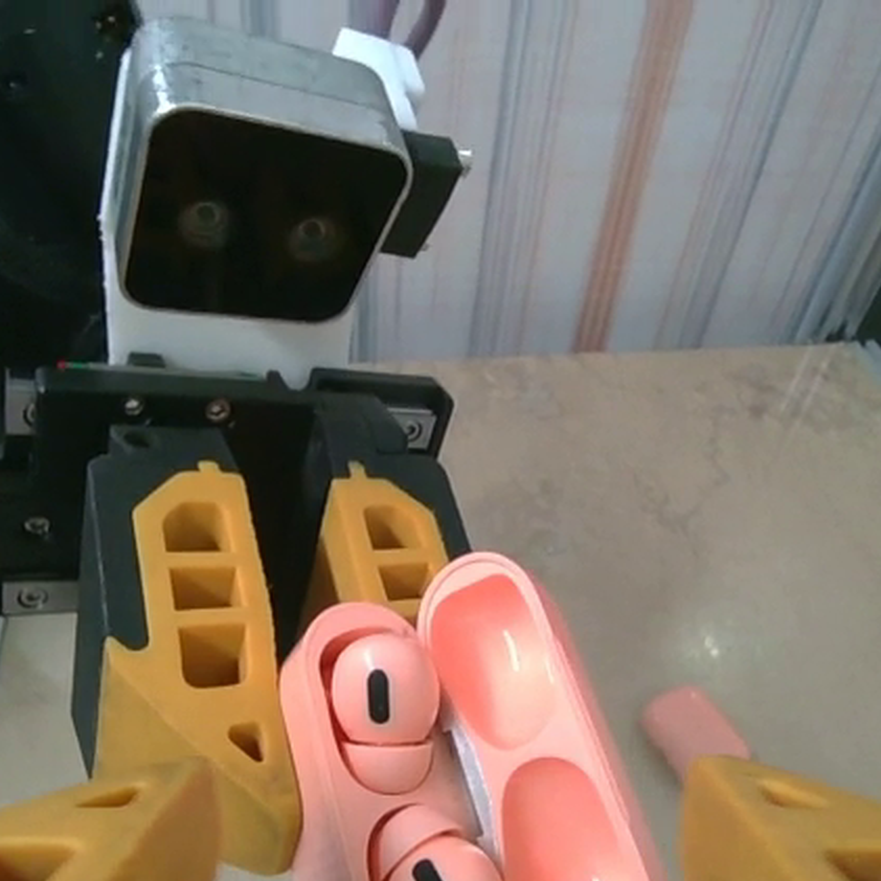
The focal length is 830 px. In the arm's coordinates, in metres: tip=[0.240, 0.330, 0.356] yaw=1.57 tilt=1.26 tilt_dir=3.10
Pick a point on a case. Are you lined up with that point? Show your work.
Case: at (329, 838)
Where the gripper would land, going straight down: (437, 846)
Error right in the image ~ -0.014 m
Error up in the image ~ 0.003 m
Image right, in the arm's axes = (cos(yaw), sin(yaw)) = (cos(1.57), sin(1.57)) = (0.001, 1.000)
Image up, in the arm's axes = (-sin(yaw), cos(yaw)) = (-1.000, 0.001)
Move = error right * image right + error up * image up = -0.014 * (0.001, 1.000) + 0.003 * (-1.000, 0.001) = (-0.003, -0.014) m
Target = tip + move = (0.240, 0.330) + (-0.003, -0.014) = (0.237, 0.316) m
Distance to move = sqrt((-0.003)**2 + (-0.014)**2) = 0.014 m
Lined up (within 0.02 m)? 0.014 < 0.02, so yes
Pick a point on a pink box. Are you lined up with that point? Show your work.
Pink box: at (695, 729)
Where the gripper would land, going straight down: (437, 846)
Error right in the image ~ 0.176 m
Error up in the image ~ 0.196 m
Image right, in the arm's axes = (cos(yaw), sin(yaw)) = (cos(1.57), sin(1.57)) = (0.001, 1.000)
Image up, in the arm's axes = (-sin(yaw), cos(yaw)) = (-1.000, 0.001)
Move = error right * image right + error up * image up = 0.176 * (0.001, 1.000) + 0.196 * (-1.000, 0.001) = (-0.196, 0.176) m
Target = tip + move = (0.240, 0.330) + (-0.196, 0.176) = (0.044, 0.506) m
Distance to move = sqrt((-0.196)**2 + 0.176**2) = 0.263 m
Lined up (within 0.02 m)? 0.263 >= 0.02, so no
